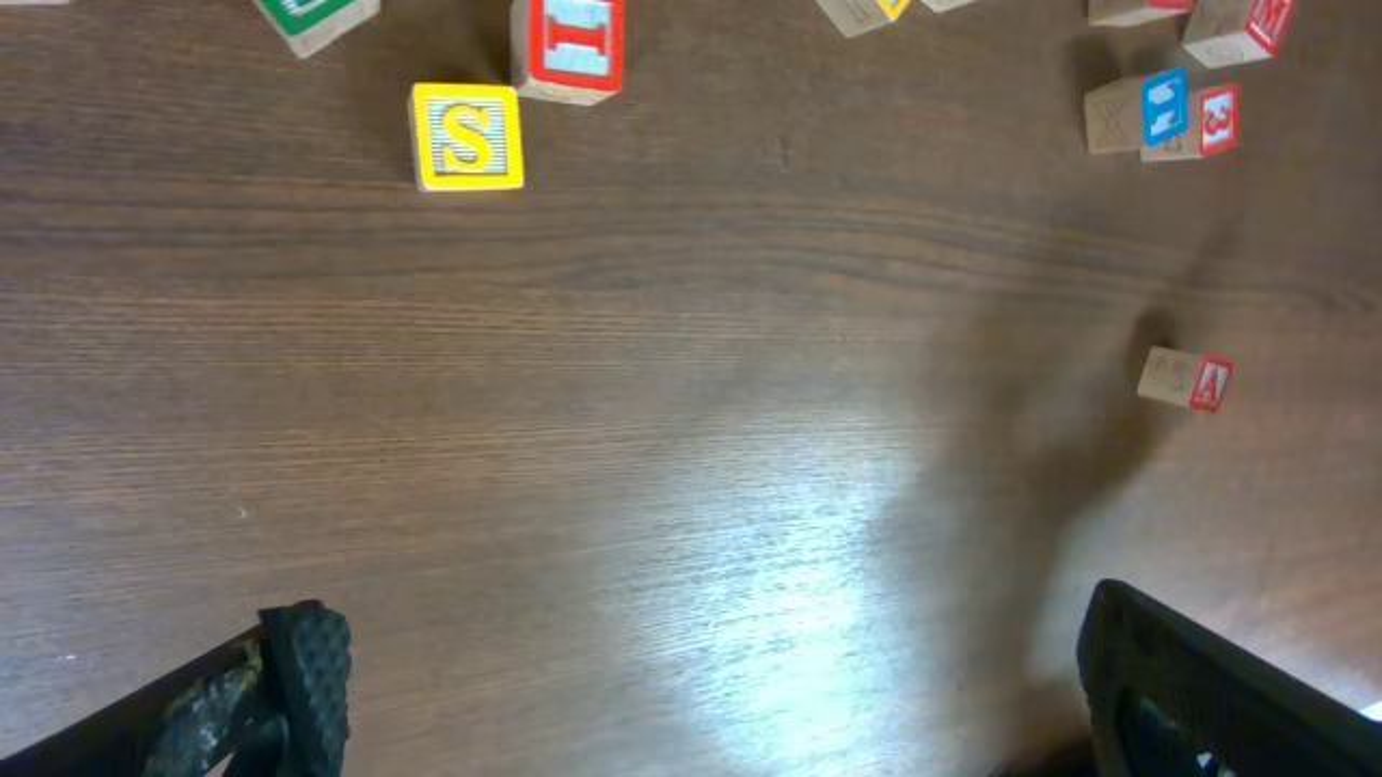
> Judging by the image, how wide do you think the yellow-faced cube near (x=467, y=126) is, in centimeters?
3.1cm
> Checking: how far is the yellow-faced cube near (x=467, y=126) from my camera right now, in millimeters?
211mm
